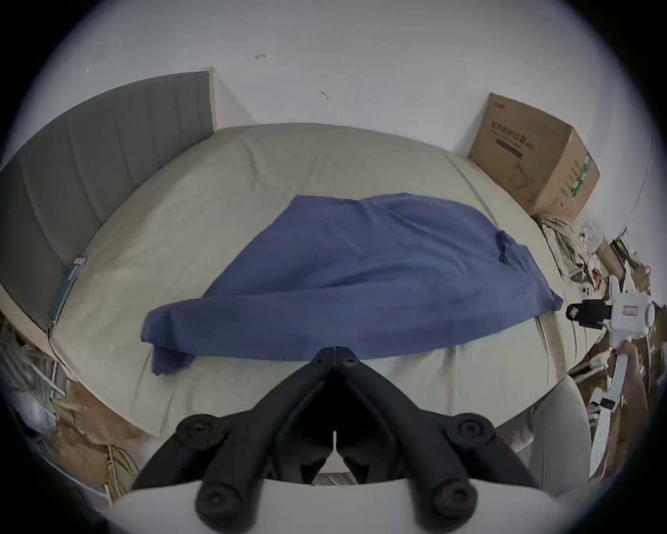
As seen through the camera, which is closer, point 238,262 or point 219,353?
point 219,353

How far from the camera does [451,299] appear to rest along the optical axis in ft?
0.69

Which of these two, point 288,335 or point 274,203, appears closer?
point 288,335

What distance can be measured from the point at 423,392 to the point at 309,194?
353 millimetres

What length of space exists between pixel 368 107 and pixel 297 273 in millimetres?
1010

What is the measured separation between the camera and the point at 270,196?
33.8 cm

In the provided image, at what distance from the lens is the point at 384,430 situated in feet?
0.16

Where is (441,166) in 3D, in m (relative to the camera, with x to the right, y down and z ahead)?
(0.412, -0.387, 0.619)

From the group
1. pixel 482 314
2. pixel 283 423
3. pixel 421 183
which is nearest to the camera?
pixel 283 423

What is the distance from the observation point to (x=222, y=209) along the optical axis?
0.30 metres

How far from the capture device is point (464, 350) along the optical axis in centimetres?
19.1

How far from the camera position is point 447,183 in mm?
505

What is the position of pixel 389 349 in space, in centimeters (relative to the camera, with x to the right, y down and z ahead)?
(5.6, 8.2, 18.3)

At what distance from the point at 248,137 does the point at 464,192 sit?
796mm

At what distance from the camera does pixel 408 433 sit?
4.3 centimetres

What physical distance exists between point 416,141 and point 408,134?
0.06 metres

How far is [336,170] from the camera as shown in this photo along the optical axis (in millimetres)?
438

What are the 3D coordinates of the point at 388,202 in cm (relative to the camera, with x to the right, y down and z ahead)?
(9.9, -11.7, 33.6)

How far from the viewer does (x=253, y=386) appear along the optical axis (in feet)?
0.49

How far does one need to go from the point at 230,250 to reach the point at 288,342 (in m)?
0.16

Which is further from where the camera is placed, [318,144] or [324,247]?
[318,144]

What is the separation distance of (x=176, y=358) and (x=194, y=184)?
0.39m

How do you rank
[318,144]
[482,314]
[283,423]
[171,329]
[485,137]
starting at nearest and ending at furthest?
[283,423]
[171,329]
[482,314]
[318,144]
[485,137]
